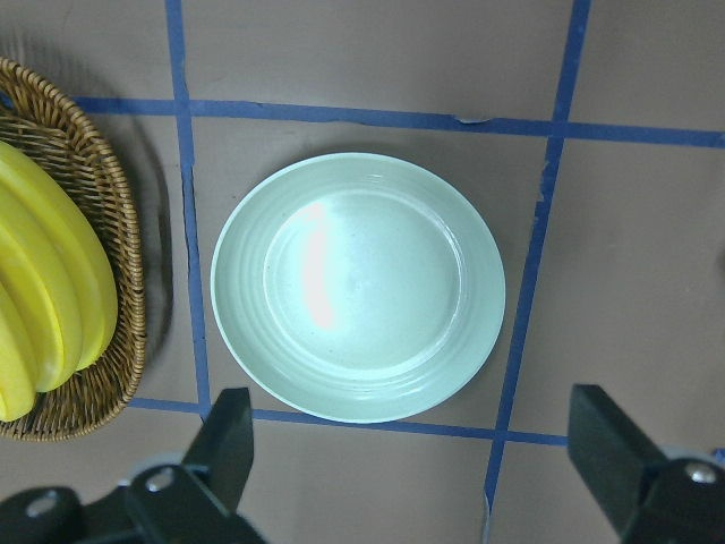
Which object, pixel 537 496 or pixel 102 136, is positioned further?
pixel 537 496

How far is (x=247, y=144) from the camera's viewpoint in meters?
0.34

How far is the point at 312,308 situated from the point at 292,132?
123mm

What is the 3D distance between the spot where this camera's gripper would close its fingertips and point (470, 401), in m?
0.26

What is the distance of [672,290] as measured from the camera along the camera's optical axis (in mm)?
363

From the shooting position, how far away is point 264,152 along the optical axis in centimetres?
34.6

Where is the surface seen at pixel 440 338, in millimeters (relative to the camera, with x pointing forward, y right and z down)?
(378, 49, 48)

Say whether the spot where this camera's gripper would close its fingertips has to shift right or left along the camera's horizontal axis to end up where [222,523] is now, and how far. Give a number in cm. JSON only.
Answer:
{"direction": "left", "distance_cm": 3.4}

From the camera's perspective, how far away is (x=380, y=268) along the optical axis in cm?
36.4

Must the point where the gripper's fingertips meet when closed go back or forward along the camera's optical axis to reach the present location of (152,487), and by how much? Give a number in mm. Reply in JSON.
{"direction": "back", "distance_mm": 63}

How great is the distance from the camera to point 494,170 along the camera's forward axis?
0.34 m

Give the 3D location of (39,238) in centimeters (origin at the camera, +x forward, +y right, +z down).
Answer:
(31.1, -19.6, -1.9)

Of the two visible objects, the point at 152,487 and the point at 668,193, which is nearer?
the point at 152,487

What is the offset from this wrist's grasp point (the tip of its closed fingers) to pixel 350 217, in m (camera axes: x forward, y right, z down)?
(0.191, -0.025, -0.074)

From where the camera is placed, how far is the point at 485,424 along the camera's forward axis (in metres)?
0.41

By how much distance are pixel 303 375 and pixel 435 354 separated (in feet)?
0.33

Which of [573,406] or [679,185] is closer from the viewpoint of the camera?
[573,406]

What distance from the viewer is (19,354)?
0.30m

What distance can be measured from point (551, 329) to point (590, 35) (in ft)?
0.63

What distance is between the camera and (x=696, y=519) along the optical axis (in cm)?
8.5

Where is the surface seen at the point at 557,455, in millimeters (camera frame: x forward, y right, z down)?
(421, 149, 147)

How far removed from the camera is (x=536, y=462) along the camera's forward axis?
16.75 inches

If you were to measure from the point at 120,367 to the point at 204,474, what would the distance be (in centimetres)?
31.8

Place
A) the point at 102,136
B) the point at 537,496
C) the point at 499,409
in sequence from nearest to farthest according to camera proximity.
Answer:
1. the point at 102,136
2. the point at 499,409
3. the point at 537,496

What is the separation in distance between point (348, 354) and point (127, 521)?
0.981 ft

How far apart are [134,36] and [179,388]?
257 mm

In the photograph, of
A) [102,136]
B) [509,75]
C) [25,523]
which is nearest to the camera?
[25,523]
